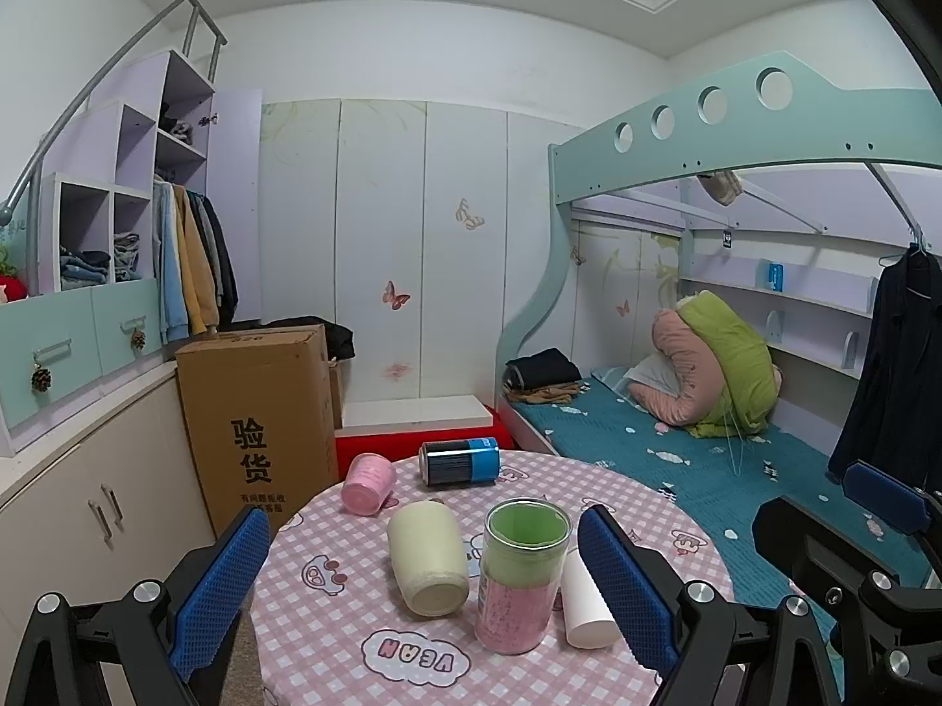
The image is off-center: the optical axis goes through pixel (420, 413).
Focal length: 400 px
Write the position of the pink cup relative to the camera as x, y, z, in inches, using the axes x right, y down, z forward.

(-2.7, 4.1, 20.4)

